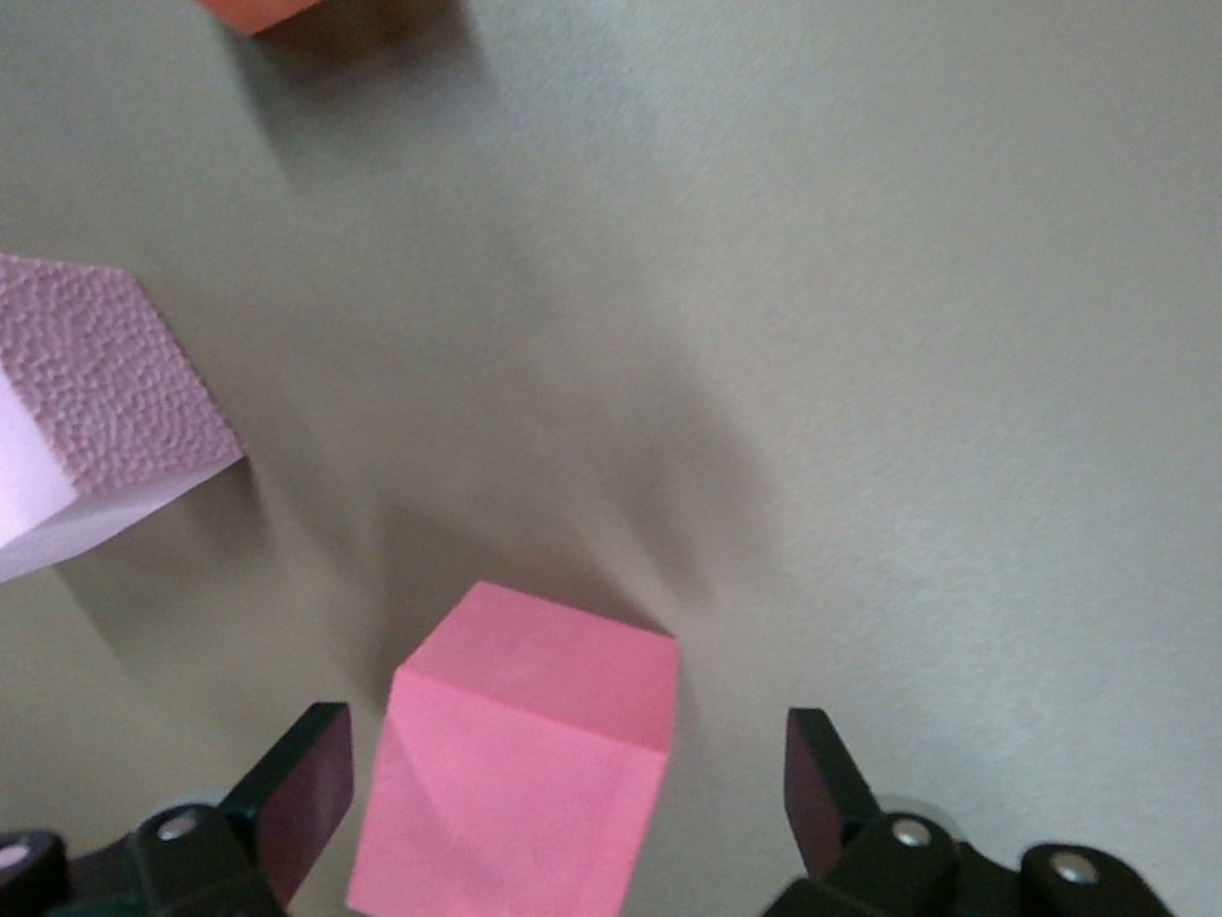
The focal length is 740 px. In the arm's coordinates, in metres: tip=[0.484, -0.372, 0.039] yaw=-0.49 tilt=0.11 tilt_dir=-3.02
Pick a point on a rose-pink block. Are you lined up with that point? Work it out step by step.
Rose-pink block: at (520, 755)
Where the gripper would land: (570, 746)
Gap right in the picture ≈ -0.007 m
Gap up in the picture ≈ 0.009 m
Picture right, in the arm's axes = (cos(yaw), sin(yaw)) = (cos(-0.49), sin(-0.49)) = (0.882, -0.471)
Picture up, in the arm's axes = (-sin(yaw), cos(yaw)) = (0.471, 0.882)
Move = gap right · picture right + gap up · picture up = -0.007 · (0.882, -0.471) + 0.009 · (0.471, 0.882) = (-0.002, 0.011) m
Target = tip + move = (0.484, -0.372) + (-0.002, 0.011) = (0.482, -0.361) m
Distance to move = √((-0.002)² + 0.011²) = 0.011 m
Lined up (within 0.02 m)? 0.011 < 0.02, so yes
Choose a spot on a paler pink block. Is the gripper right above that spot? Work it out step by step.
Paler pink block: at (86, 411)
Where the gripper would land: (570, 746)
Gap right in the picture ≈ -0.106 m
Gap up in the picture ≈ 0.076 m
Picture right, in the arm's axes = (cos(yaw), sin(yaw)) = (cos(-0.49), sin(-0.49)) = (0.882, -0.471)
Picture up, in the arm's axes = (-sin(yaw), cos(yaw)) = (0.471, 0.882)
Move = gap right · picture right + gap up · picture up = -0.106 · (0.882, -0.471) + 0.076 · (0.471, 0.882) = (-0.058, 0.117) m
Target = tip + move = (0.484, -0.372) + (-0.058, 0.117) = (0.426, -0.255) m
Distance to move = √((-0.058)² + 0.117²) = 0.131 m
Lined up (within 0.02 m)? 0.131 ≥ 0.02, so no
